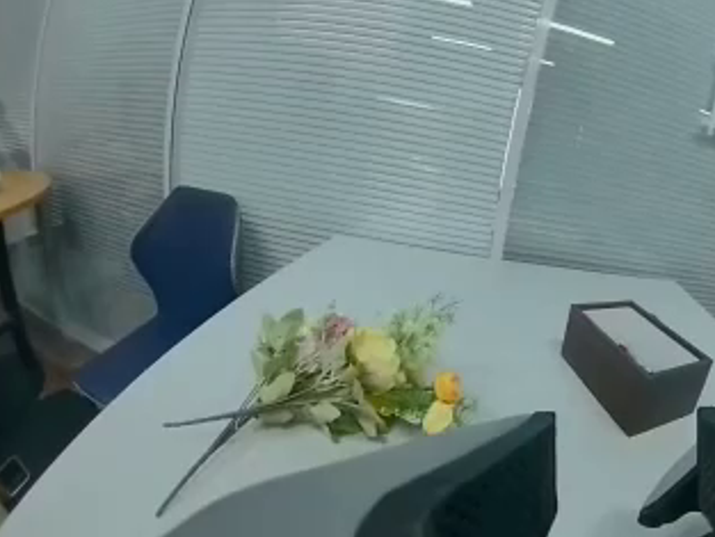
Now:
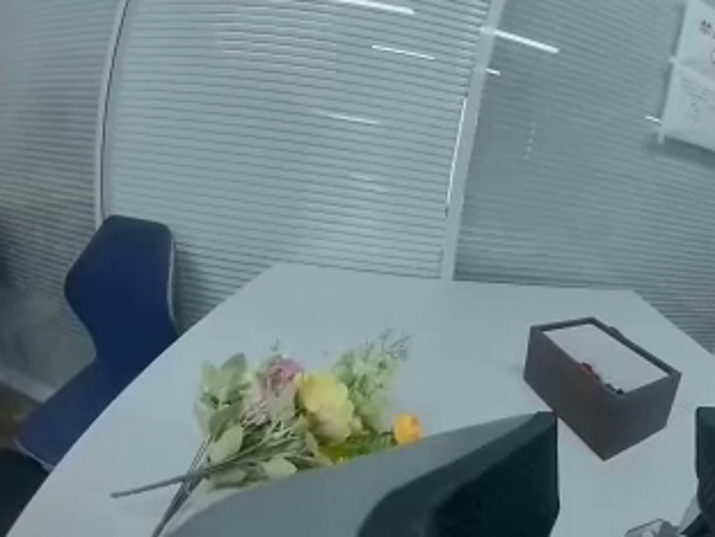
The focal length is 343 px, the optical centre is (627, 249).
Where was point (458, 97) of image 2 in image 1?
[513, 86]
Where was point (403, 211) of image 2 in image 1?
[458, 192]
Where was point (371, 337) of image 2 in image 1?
[421, 300]
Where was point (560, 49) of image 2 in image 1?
[614, 41]
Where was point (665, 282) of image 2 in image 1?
[709, 275]
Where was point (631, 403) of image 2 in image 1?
[661, 384]
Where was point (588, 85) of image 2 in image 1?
[639, 76]
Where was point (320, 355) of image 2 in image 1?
[374, 314]
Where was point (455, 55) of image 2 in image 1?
[511, 46]
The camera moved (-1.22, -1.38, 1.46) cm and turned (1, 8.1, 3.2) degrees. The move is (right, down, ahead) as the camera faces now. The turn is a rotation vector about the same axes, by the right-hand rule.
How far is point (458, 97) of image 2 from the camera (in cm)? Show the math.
Match in image 1: (513, 86)
Lens distortion: too large to triangulate
Depth by eye ≈ 75.8 cm
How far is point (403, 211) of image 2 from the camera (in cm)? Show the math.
Match in image 1: (458, 192)
Lens distortion: too large to triangulate
Depth by eye ≈ 76.8 cm
